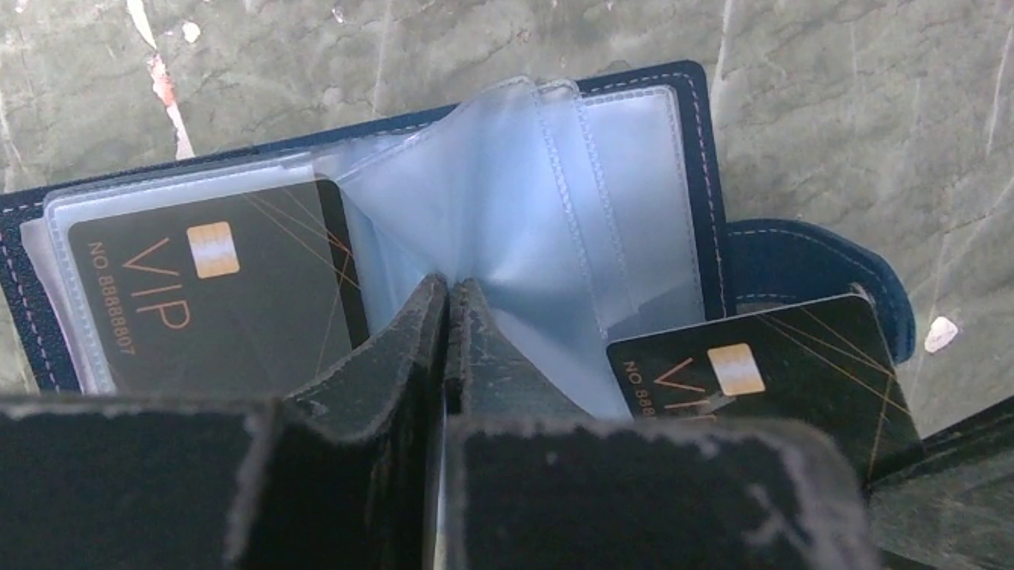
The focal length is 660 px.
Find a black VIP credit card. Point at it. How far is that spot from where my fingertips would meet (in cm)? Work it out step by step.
Where the fingertips would meet: pixel (451, 292), depth ≈ 14.9 cm
Black VIP credit card: pixel (219, 279), depth ≈ 13.7 cm
Ahead = object depth - fingertip depth = 13.7 - 14.9 = -1.2 cm
Right of the fingertips ≈ -4.8 cm
Down from the fingertips ≈ -0.4 cm
Straight-line distance = sqrt(ahead^2 + right^2 + down^2) = sqrt((-1.2)^2 + (-4.8)^2 + (-0.4)^2) = 5.0 cm
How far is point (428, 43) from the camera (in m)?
0.144
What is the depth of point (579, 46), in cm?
14.8
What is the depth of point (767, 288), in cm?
15.2
